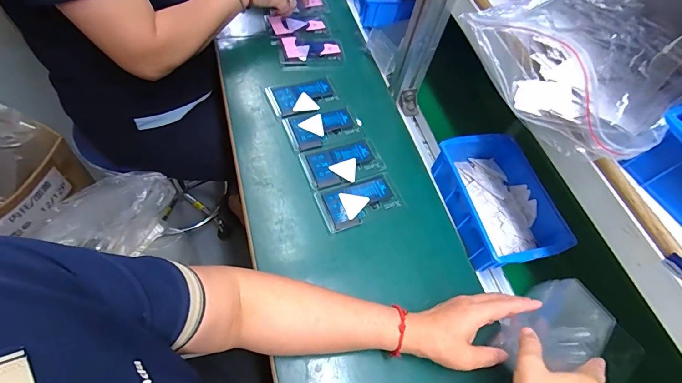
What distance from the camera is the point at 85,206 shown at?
77.3cm

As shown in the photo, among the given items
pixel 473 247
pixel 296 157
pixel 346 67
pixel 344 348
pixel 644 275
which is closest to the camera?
pixel 644 275

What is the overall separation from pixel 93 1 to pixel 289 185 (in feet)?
1.148

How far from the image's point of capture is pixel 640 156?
1.048 feet

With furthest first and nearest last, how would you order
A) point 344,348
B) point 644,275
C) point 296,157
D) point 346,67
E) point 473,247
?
point 346,67
point 296,157
point 473,247
point 344,348
point 644,275

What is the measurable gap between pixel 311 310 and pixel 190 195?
0.932m

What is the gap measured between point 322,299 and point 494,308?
7.58 inches

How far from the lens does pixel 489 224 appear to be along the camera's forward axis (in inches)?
20.60

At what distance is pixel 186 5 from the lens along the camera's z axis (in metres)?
0.593

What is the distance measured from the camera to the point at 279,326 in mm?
384

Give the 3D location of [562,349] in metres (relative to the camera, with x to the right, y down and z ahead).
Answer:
(0.266, 0.189, 0.431)

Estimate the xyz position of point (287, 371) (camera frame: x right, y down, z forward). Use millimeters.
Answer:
(-62, 210, 417)

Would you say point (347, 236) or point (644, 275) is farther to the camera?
point (347, 236)

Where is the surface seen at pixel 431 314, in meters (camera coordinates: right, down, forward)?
(0.106, 0.143, 0.419)

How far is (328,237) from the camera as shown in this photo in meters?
0.509

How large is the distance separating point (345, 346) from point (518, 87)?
1.114 feet

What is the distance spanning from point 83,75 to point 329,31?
47.2 cm

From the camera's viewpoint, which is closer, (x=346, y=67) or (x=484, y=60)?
(x=484, y=60)

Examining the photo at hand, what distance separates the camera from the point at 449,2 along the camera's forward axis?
504 mm

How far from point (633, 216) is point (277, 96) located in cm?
50.9

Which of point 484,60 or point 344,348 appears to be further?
point 344,348

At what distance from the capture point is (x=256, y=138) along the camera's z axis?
0.582 metres

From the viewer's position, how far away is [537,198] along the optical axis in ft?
1.759
